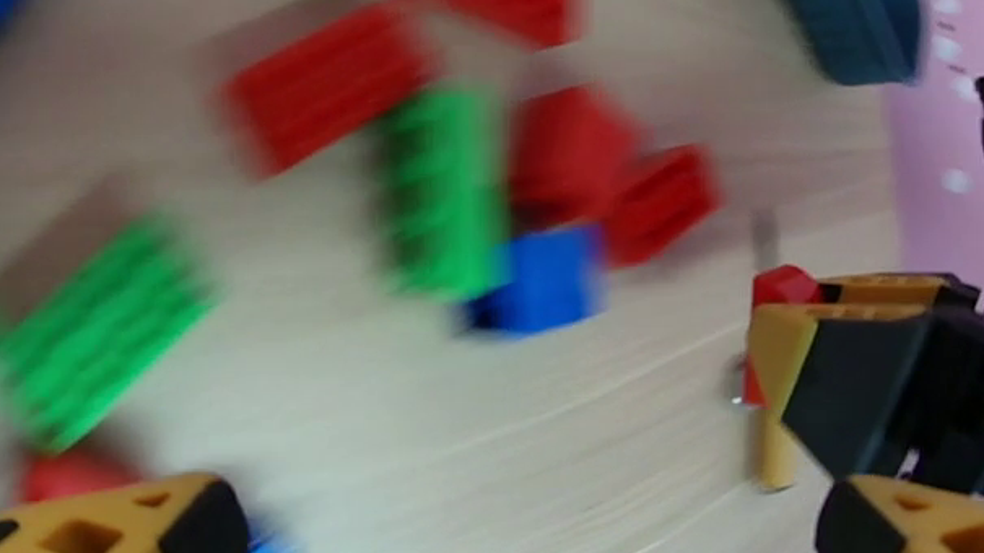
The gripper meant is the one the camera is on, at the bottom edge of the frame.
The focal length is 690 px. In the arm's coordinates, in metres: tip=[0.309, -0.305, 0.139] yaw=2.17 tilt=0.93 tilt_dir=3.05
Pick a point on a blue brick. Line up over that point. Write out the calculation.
Blue brick: at (553, 290)
Where the gripper would land: (252, 412)
Gap right in the image: about 0.092 m
Gap up in the image: about 0.040 m
Image right, in the arm's axes = (cos(yaw), sin(yaw)) = (cos(2.17), sin(2.17)) = (-0.564, 0.826)
Image up, in the arm's axes = (-sin(yaw), cos(yaw)) = (-0.826, -0.564)
Move = gap right * image right + gap up * image up = 0.092 * (-0.564, 0.826) + 0.040 * (-0.826, -0.564) = (-0.085, 0.053) m
Target = tip + move = (0.309, -0.305) + (-0.085, 0.053) = (0.224, -0.252) m
Distance to move = sqrt((-0.085)^2 + 0.053^2) = 0.100 m
Lined up already (within 0.02 m)? 0.100 >= 0.02, so no
